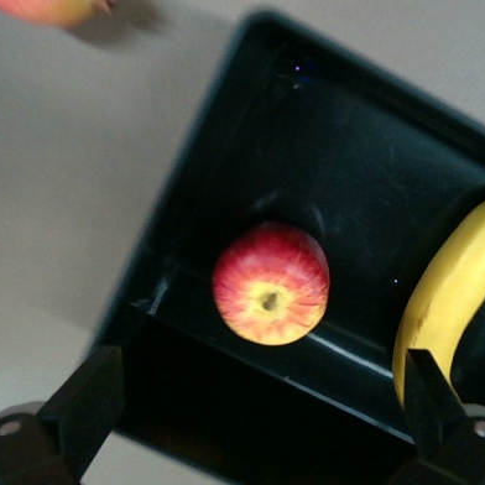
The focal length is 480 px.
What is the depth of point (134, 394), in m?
0.301
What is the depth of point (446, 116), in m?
0.230
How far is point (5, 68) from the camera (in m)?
0.317
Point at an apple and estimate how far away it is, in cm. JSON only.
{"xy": [271, 282], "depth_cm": 27.2}
